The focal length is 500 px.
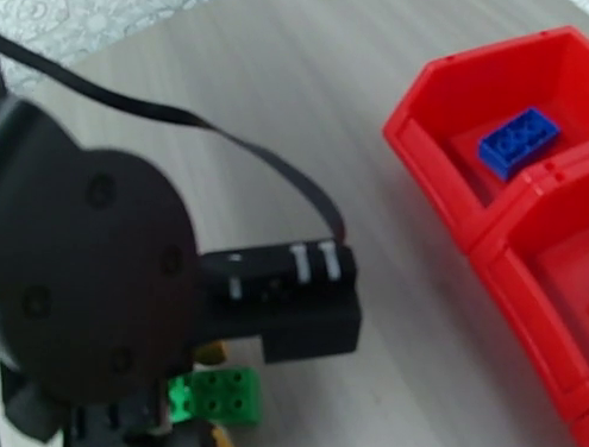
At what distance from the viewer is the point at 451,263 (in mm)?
324

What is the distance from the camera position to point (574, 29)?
1.070 feet

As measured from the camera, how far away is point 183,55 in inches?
20.20

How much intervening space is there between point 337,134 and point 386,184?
0.066 m

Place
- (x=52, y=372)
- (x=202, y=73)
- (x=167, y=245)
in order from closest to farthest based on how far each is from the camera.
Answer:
(x=52, y=372), (x=167, y=245), (x=202, y=73)

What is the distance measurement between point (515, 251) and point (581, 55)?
17.6 cm

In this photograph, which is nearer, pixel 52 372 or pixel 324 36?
pixel 52 372

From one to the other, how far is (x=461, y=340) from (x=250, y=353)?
0.135 m

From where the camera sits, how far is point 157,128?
0.450 meters

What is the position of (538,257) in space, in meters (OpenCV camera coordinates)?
(0.165, 0.022, 0.309)

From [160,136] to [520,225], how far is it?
0.322 meters

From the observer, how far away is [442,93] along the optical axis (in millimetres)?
340

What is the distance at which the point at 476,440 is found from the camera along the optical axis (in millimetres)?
256

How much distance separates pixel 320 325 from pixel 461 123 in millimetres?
246

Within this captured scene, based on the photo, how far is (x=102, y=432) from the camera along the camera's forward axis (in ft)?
0.598

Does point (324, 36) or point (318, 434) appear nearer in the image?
point (318, 434)

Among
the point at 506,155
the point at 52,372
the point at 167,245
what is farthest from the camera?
the point at 506,155

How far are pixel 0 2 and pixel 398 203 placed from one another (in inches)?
22.99

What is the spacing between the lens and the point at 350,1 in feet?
1.713

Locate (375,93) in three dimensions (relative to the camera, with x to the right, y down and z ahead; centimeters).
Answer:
(6.9, -11.6, 42.7)

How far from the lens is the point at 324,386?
0.962 ft

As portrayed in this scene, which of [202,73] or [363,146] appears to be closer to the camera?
[363,146]

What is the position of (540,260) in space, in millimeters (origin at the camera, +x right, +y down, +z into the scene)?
(166, 24, 307)
